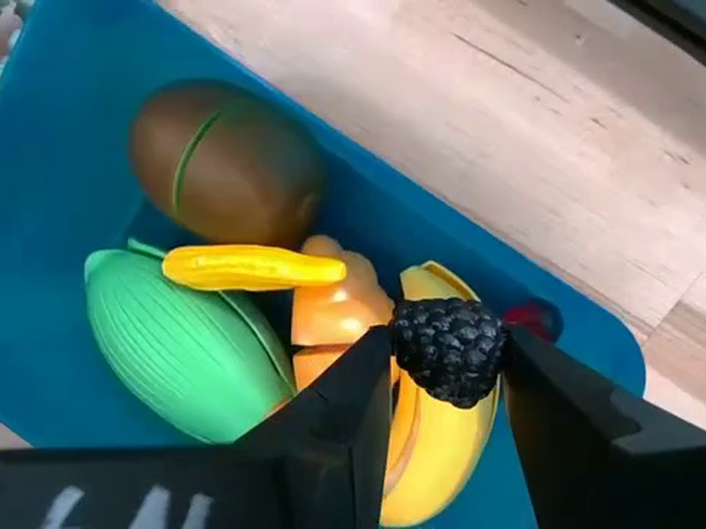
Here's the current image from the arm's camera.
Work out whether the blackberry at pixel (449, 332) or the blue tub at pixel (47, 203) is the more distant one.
The blue tub

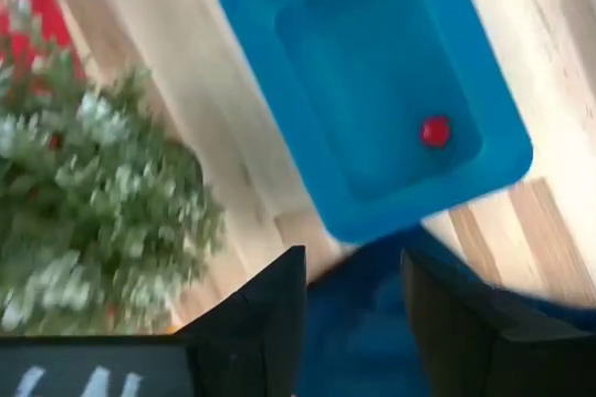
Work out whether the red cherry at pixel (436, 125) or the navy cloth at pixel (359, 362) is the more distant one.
The navy cloth

